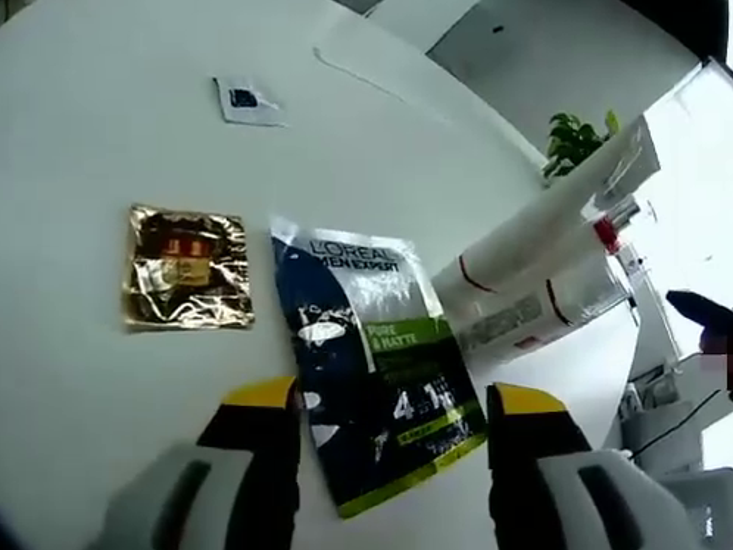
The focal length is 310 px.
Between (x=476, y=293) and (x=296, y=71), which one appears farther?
(x=296, y=71)

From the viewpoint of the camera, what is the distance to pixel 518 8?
210.1 centimetres

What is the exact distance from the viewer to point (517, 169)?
2.238ft

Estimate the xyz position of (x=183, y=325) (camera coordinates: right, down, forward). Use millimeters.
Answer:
(-80, 23, 117)

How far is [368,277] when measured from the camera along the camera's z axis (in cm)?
19.4

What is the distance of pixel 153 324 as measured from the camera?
0.109 meters

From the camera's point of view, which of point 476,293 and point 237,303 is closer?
point 237,303

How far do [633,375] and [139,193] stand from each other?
261.7 centimetres

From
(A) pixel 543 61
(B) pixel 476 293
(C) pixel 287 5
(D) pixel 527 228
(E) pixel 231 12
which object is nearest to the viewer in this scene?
(D) pixel 527 228

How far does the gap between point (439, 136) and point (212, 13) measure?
381 millimetres

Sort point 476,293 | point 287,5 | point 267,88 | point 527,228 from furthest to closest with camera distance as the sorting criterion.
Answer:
point 287,5 > point 267,88 > point 476,293 > point 527,228

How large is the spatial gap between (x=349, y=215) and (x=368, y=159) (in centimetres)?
8.4

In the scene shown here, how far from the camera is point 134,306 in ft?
0.346

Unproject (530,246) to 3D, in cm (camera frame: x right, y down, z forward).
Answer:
(10.1, -1.6, 17.2)

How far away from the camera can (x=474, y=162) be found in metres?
0.473

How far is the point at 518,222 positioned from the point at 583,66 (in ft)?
9.714

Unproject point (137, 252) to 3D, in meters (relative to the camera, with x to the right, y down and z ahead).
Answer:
(-0.107, -0.008, 0.116)

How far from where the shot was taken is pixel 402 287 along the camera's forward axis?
0.210 metres

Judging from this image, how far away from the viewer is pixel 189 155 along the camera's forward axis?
0.517ft

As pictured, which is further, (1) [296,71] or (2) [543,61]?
(2) [543,61]

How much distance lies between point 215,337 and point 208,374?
0.017 metres

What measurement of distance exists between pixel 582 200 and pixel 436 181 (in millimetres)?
208

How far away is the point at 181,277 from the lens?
12.5 centimetres
